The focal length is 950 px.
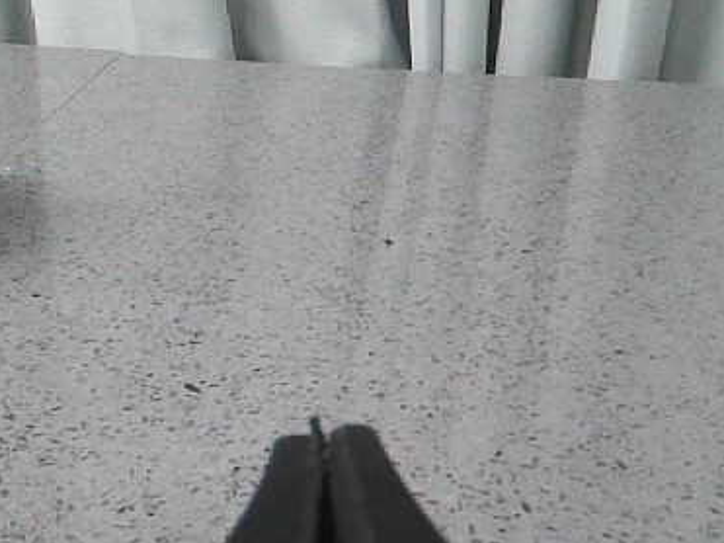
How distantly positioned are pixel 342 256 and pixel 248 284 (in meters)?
0.04

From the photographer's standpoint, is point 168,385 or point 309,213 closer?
point 168,385

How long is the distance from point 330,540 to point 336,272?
0.26 m

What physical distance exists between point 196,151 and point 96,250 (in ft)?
0.38

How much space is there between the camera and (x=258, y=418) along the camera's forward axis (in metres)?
0.27

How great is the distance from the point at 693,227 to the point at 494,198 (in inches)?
3.24

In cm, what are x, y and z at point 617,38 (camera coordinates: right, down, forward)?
(16.3, -14.9, 61.4)

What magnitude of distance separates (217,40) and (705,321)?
392 millimetres

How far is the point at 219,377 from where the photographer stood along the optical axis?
28.3cm

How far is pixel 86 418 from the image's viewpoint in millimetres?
262

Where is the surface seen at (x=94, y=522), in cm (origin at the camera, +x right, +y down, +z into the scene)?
(-6.3, 5.9, 22.7)

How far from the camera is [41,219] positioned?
1.236ft

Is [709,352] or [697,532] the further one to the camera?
[709,352]

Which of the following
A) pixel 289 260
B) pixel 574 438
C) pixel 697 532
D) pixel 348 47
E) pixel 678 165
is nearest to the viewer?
pixel 697 532

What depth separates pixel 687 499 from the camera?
247 millimetres

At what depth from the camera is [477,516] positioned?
0.777ft

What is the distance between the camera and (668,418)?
27.7 centimetres

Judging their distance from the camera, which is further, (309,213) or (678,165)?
(678,165)

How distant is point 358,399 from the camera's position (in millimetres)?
278

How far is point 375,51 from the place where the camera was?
25.29 inches

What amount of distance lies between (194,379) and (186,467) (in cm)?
4.0

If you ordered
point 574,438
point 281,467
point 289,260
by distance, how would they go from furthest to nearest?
point 289,260
point 574,438
point 281,467

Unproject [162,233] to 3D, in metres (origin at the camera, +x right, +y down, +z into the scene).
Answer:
(-0.078, -0.015, 0.371)
